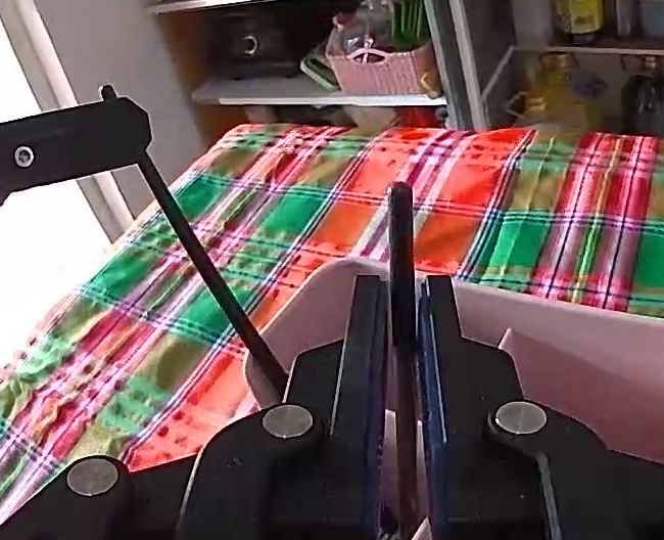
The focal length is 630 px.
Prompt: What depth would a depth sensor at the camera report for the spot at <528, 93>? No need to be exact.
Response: 1.35 m

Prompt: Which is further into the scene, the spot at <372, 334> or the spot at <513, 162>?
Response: The spot at <513, 162>

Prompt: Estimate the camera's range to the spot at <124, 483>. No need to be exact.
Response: 0.07 m

